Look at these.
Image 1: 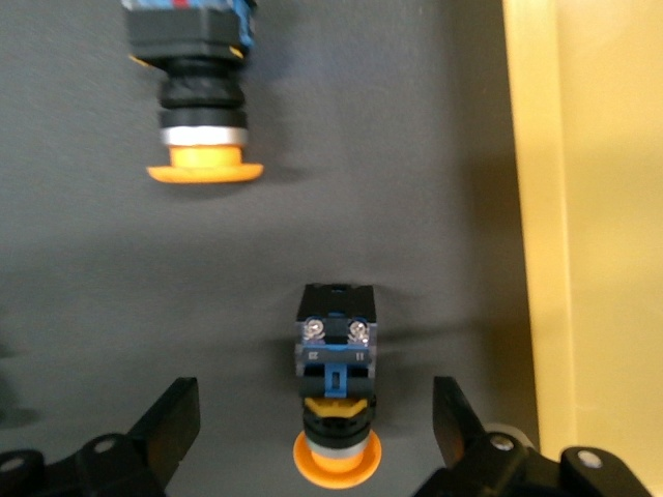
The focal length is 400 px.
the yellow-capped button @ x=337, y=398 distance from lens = 0.151 m.
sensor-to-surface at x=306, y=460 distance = 0.163 m.
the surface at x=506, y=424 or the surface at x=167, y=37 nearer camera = The surface at x=167, y=37.
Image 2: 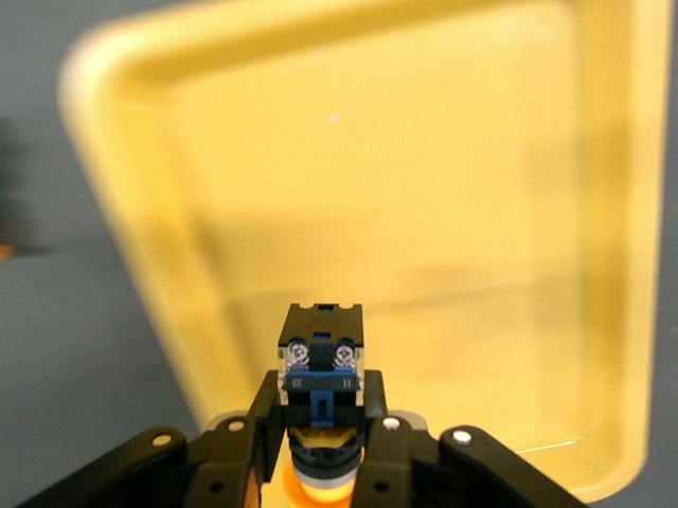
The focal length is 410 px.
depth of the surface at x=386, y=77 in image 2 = 0.207 m.
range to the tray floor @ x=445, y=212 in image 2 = 0.231 m.
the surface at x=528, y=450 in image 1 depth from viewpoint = 0.103 m.
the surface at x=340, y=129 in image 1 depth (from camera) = 0.154 m.
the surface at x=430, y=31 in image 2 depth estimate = 0.201 m.
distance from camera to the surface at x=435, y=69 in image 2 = 0.206 m.
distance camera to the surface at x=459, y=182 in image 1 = 0.158 m.
